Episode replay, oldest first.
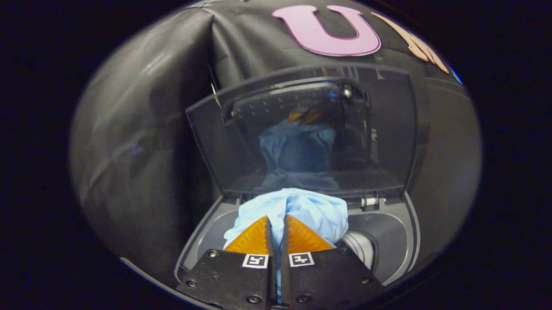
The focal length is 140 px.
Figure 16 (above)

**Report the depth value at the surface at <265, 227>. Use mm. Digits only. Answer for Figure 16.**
111

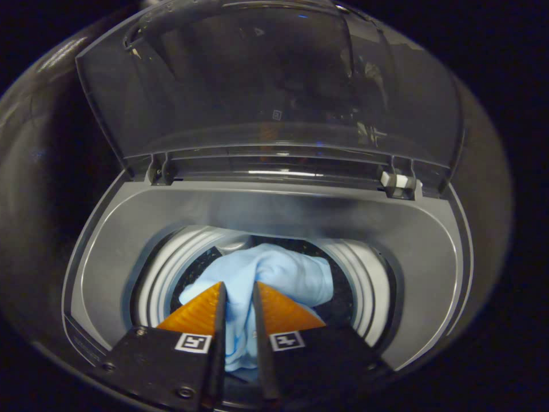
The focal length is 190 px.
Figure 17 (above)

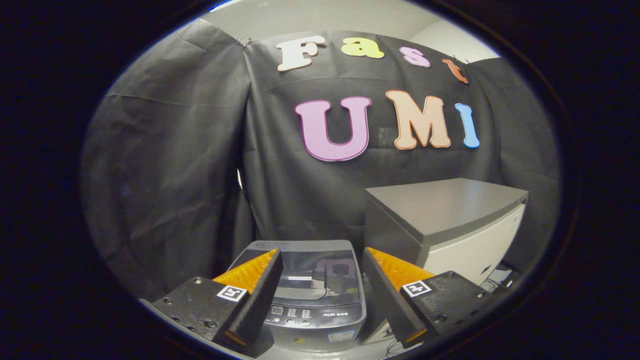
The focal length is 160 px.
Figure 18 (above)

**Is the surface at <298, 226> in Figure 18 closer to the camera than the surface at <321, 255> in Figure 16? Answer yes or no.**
No

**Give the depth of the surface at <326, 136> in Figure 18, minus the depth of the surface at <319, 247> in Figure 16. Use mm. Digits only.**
512

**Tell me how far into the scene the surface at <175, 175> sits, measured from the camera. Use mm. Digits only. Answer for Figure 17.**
168

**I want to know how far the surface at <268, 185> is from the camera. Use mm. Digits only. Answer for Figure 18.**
641

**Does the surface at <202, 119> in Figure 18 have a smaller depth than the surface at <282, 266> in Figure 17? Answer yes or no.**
No

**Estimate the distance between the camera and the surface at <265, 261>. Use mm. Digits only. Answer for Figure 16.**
59

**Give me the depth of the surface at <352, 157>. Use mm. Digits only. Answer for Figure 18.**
592

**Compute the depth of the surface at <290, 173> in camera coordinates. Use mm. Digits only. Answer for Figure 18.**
629

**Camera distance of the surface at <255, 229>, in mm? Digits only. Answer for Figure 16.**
107

